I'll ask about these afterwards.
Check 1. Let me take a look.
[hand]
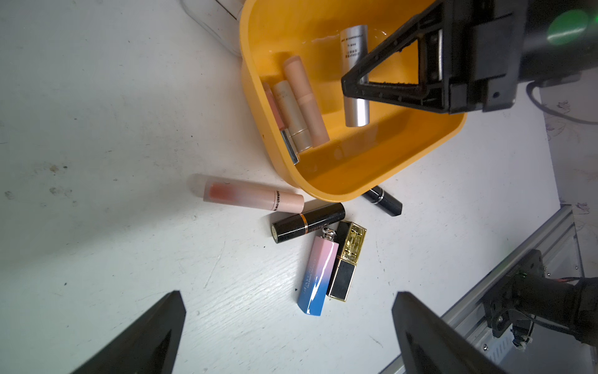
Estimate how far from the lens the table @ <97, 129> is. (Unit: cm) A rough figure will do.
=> Around 16 cm.
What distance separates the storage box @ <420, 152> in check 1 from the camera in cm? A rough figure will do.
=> Around 20 cm.
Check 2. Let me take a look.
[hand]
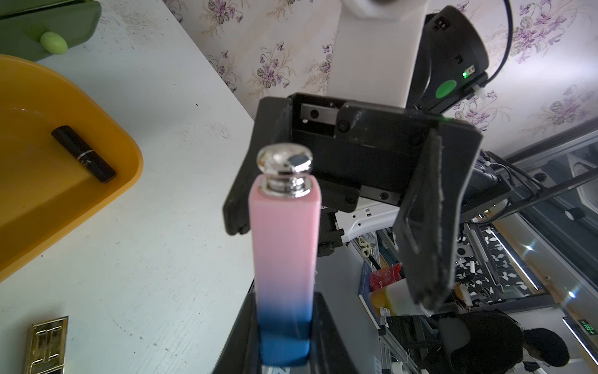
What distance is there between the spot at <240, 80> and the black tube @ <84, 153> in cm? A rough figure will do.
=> Around 51 cm.
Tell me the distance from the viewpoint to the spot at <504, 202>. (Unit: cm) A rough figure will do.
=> Around 36 cm.
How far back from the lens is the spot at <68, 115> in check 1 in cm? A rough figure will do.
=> Around 15 cm.
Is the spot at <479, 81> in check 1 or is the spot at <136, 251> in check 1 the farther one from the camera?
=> The spot at <136, 251> in check 1.
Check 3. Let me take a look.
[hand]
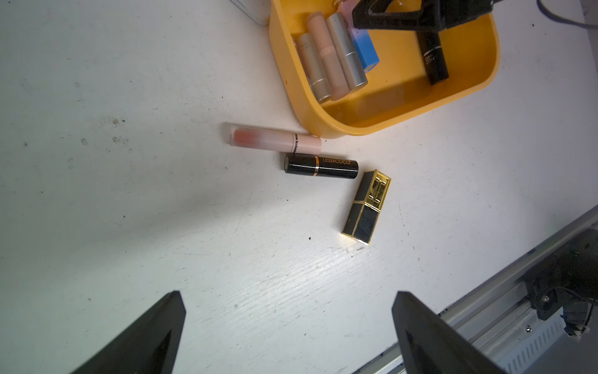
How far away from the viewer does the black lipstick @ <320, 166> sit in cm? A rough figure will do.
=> Around 21 cm.
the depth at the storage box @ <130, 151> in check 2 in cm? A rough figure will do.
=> Around 27 cm.
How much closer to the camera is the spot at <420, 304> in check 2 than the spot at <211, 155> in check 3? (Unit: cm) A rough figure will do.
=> 13 cm.
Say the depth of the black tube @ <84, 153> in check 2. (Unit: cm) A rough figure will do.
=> Around 27 cm.
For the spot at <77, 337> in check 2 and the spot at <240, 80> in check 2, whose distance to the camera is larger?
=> The spot at <240, 80> in check 2.
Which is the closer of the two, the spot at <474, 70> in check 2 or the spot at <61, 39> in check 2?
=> The spot at <474, 70> in check 2.
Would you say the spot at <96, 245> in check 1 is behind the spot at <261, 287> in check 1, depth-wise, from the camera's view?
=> Nope.
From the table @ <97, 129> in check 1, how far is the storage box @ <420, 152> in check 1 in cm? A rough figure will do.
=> Around 27 cm.
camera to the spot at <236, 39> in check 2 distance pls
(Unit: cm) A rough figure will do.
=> Around 63 cm.
